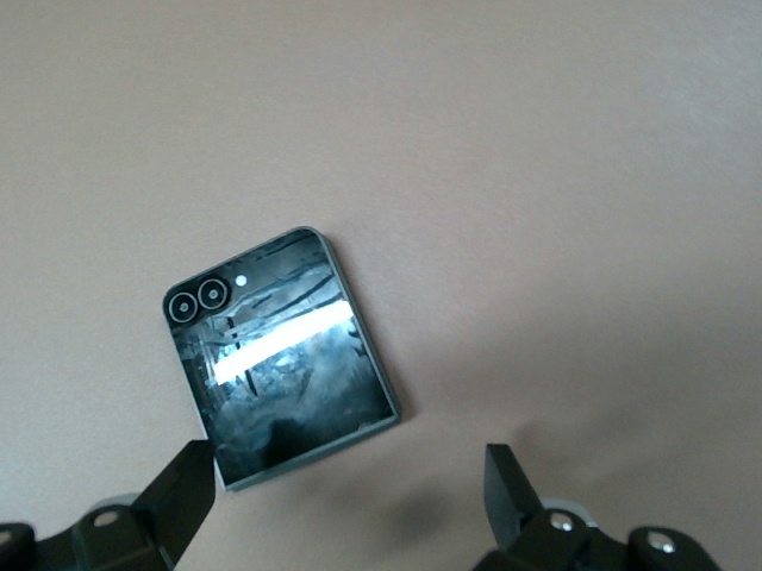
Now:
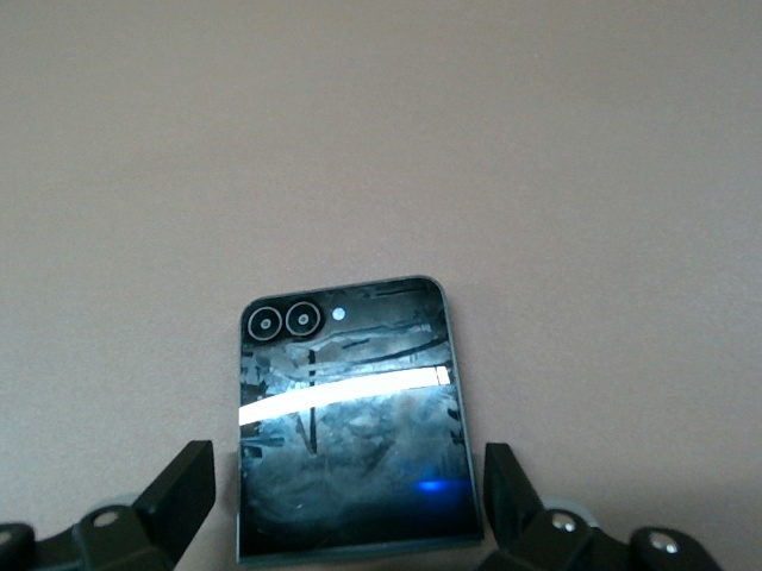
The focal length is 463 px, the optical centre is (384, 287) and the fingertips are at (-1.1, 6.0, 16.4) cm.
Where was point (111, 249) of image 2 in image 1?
[31, 279]
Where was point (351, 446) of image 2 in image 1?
[282, 382]
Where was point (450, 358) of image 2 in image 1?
[340, 290]
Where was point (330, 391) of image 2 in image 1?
[254, 348]
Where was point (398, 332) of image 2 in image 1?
[292, 281]
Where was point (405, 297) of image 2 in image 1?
[291, 250]
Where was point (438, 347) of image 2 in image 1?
[328, 284]
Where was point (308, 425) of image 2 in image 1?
[245, 376]
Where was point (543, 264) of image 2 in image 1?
[404, 182]
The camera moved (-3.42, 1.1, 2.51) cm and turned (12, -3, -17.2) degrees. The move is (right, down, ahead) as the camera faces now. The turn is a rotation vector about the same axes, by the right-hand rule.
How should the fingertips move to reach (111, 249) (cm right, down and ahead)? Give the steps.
Same point in image 1: (31, 279)
Lens distortion: small
Corrected for the turn = (31, 279) rotated by (-12, 3, 17.2) degrees = (72, 277)
Disparity in x = 72 − 111 = -39 px
Pixels from centre = 72 − 384 = -312 px
Depth = (focal length × move right − pixels from centre × move ahead) / disparity = (463 × (-3.42) − (-312) × 2.51) / (-39) = (-1583.46 − (-783.12)) / (-39) = -800.34 / (-39) = 20.5 cm
Right of the camera ≈ -12.3 cm
Down from the camera ≈ -1.7 cm
Offset = (right, down, depth) − fingertips = (-12.3, -1.7, 20.5) − (-1.1, 6.0, 16.4) = (-11.2, -7.7, 4.1) cm
Between the fingers? no
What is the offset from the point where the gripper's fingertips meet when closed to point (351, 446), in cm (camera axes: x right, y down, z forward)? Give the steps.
Same point in image 1: (282, 382)
Lens distortion: small
Corrected for the turn = (282, 382) rotated by (-12, 3, 17.2) degrees = (262, 452)
Disparity in x = 262 − 351 = -89 px
Pixels from centre = 262 − 384 = -122 px
Depth = (focal length × move right − pixels from centre × move ahead) / disparity = (463 × (-3.42) − (-122) × 2.51) / (-89) = (-1583.46 − (-306.22)) / (-89) = -1277.24 / (-89) = 14.4 cm
Right of the camera = (x − centre x) × depth / focal length = (351 − 384) × 14.4 / 463 = -1.0 cm
Down from the camera = (y − centre y) × depth / focal length = (446 − 287) × 14.4 / 463 = 4.9 cm
Offset = (right, down, depth) − fingertips = (-1.0, 4.9, 14.4) − (-1.1, 6.0, 16.4) = (0.1, -1.1, -2.0) cm
Between the fingers? maybe
